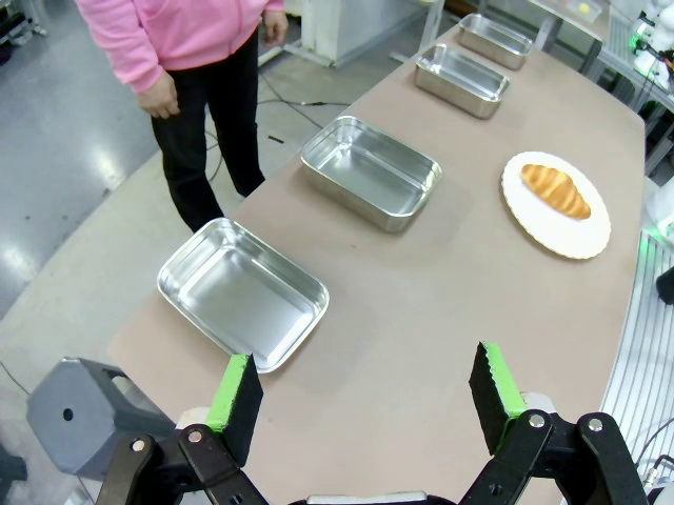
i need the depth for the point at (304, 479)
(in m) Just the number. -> 0.370
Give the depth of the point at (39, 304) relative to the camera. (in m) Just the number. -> 1.321
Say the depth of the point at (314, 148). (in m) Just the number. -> 0.533
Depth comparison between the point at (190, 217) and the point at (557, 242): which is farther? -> point at (190, 217)
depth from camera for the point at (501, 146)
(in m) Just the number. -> 0.641
